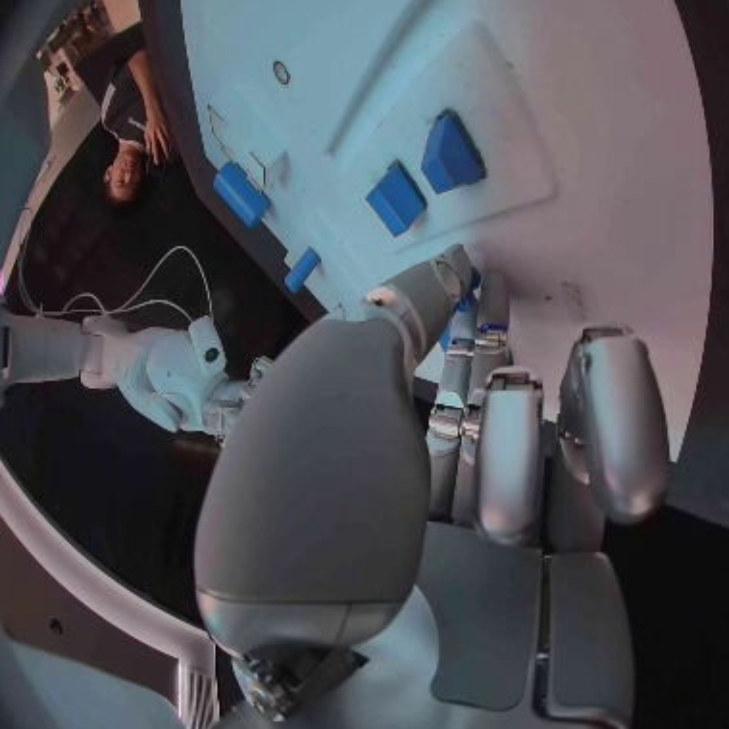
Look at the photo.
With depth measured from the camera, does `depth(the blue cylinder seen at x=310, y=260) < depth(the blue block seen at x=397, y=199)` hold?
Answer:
no
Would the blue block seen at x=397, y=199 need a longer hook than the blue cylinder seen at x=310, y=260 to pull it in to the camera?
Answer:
no
